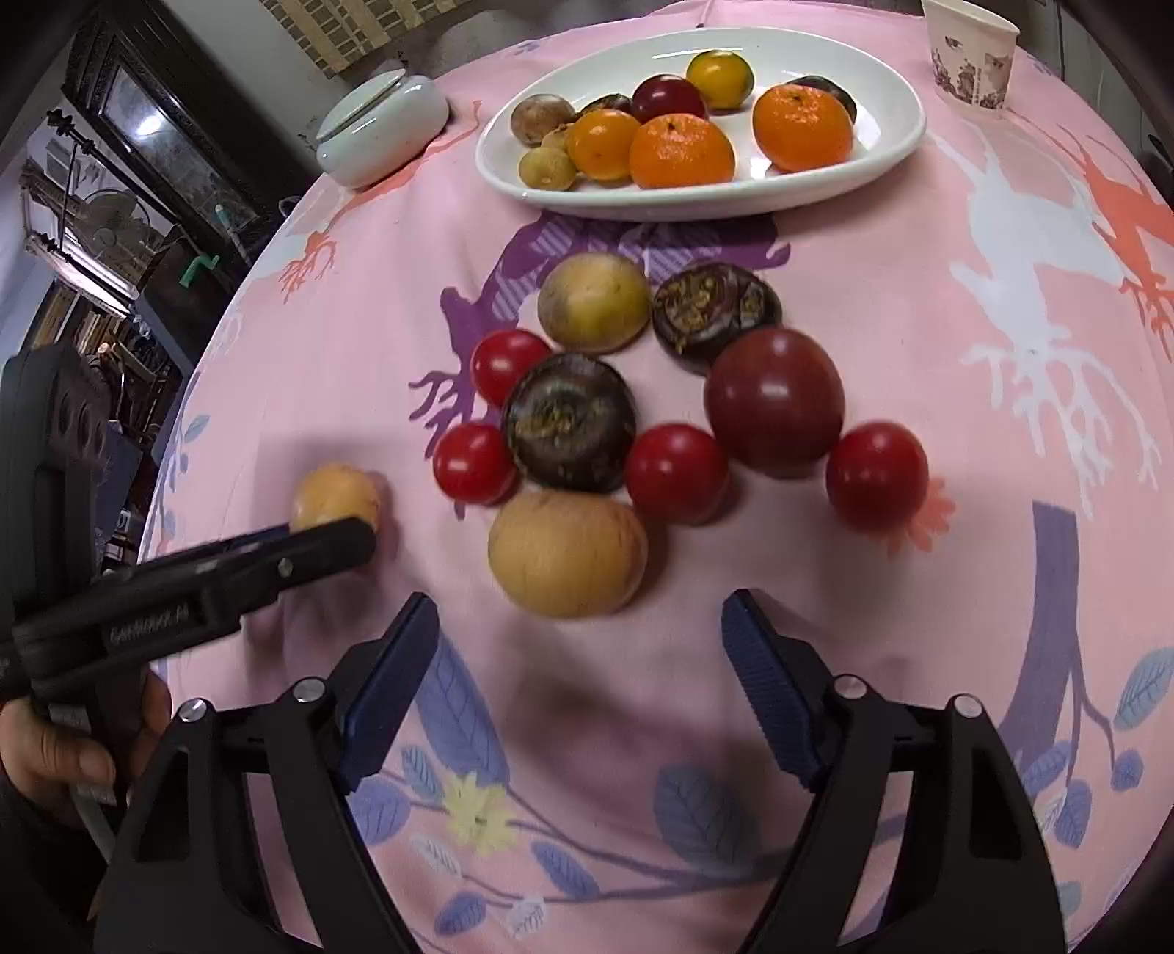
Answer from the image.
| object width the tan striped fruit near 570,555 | 1.6 inches. |
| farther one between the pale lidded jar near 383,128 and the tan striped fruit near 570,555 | The pale lidded jar. |
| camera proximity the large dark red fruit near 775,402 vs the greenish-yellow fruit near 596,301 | The large dark red fruit. |
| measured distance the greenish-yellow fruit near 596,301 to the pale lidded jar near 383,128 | 13.2 inches. |
